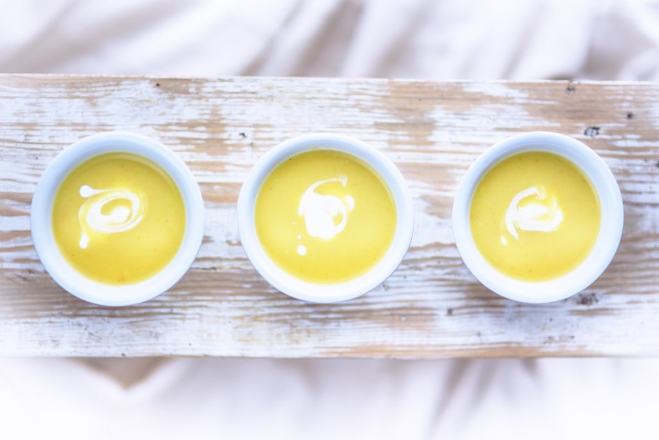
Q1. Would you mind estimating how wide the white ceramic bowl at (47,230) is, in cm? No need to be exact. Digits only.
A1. 9

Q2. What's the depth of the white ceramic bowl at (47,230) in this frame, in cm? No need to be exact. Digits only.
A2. 52

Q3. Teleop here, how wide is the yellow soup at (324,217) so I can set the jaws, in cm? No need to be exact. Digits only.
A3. 8

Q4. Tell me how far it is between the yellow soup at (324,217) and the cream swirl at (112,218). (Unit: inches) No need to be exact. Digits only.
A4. 5

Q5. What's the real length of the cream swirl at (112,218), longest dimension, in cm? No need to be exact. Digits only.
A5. 4

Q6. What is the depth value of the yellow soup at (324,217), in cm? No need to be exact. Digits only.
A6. 52

